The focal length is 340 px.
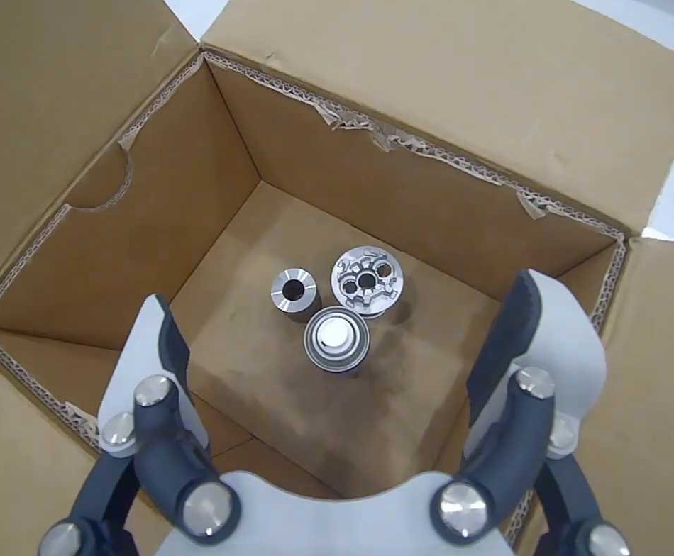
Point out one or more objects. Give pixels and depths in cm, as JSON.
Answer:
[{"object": "box", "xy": [405, 204], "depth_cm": 26.3}]

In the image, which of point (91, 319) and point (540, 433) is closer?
point (540, 433)

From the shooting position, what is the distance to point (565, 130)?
183mm

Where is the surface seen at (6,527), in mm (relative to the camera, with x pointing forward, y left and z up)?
(150, 148, -112)

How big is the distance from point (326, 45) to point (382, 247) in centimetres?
18.8

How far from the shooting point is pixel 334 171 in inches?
11.04

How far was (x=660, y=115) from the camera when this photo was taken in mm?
174

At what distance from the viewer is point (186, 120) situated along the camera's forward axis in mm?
258

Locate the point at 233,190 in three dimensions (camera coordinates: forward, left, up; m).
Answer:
(0.348, 0.107, 0.084)

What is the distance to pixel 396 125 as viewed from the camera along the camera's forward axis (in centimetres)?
20.2

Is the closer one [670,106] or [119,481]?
[119,481]

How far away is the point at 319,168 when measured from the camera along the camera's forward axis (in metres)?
0.287

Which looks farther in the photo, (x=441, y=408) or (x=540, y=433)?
(x=441, y=408)

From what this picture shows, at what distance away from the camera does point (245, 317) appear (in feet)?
1.110

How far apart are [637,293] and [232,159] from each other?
321 millimetres

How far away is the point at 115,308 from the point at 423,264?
27.3 cm

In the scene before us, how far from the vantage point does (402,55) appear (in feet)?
0.673

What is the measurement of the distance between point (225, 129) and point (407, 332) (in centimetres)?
24.5
